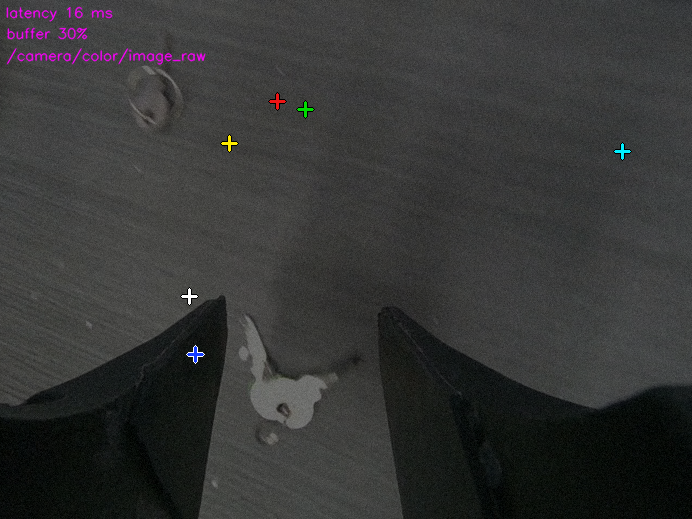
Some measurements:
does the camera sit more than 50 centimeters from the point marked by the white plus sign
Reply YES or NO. NO.
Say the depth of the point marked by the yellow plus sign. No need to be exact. 20 centimeters.
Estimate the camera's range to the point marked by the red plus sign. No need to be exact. 19 centimeters.
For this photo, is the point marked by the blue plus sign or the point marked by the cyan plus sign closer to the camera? The point marked by the blue plus sign.
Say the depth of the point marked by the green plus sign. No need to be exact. 19 centimeters.
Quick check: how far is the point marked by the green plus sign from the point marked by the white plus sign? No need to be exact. 10 centimeters.
